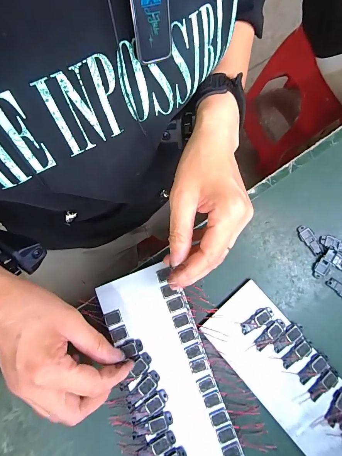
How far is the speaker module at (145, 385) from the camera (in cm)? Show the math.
Edge pixels: (156, 372), (128, 402)
Actual size ~ 4.0 cm
Size in pixels = sqrt((156 - 128)**2 + (402 - 372)**2) = 41 px
Focal length ~ 260 px
Distance = focal length * actual size / size in pixels = 260 * 4.0 / 41 = 25.4 cm
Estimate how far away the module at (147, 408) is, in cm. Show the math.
Edge pixels: (132, 421), (167, 394)
Actual size ~ 4.2 cm
Size in pixels = sqrt((167 - 132)**2 + (421 - 394)**2) = 44 px
Distance = focal length * actual size / size in pixels = 260 * 4.2 / 44 = 24.8 cm
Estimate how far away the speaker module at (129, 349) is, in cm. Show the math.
Edge pixels: (123, 353), (141, 342)
Actual size ~ 2.1 cm
Size in pixels = sqrt((141 - 123)**2 + (353 - 342)**2) = 21 px
Distance = focal length * actual size / size in pixels = 260 * 2.1 / 21 = 26.0 cm
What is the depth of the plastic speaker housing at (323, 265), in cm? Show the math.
Edge pixels: (330, 249), (317, 277)
Actual size ~ 3.6 cm
Size in pixels = sqrt((330 - 317)**2 + (277 - 249)**2) = 31 px
Distance = focal length * actual size / size in pixels = 260 * 3.6 / 31 = 30.2 cm
